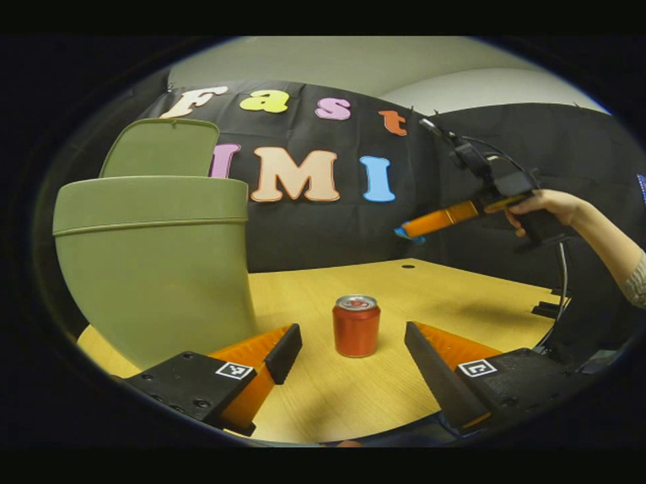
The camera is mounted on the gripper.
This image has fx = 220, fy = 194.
Compute the norm of the vector from pixel (x=210, y=210) to pixel (x=459, y=226). Use inches. -> The real-world distance between pixel (x=210, y=210) and pixel (x=459, y=226) is approximately 40.7 inches.
Looking at this photo, what's the depth of pixel (x=427, y=285), in inches? -> In this image, the depth of pixel (x=427, y=285) is roughly 23.1 inches.
Find the distance between pixel (x=214, y=219) and the camera. Use inches. -> Measured from the camera, pixel (x=214, y=219) is 6.2 inches away.
distance from pixel (x=377, y=200) to pixel (x=427, y=285), in inches? -> Straight-line distance, pixel (x=377, y=200) to pixel (x=427, y=285): 20.6 inches.
